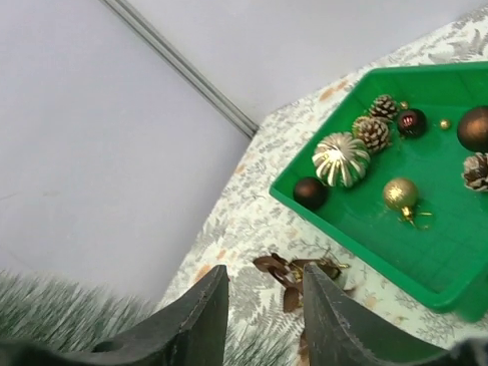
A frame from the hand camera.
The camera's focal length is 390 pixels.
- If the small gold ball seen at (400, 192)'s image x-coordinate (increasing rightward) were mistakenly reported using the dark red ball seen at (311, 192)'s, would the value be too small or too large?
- too small
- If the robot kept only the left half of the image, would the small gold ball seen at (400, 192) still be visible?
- no
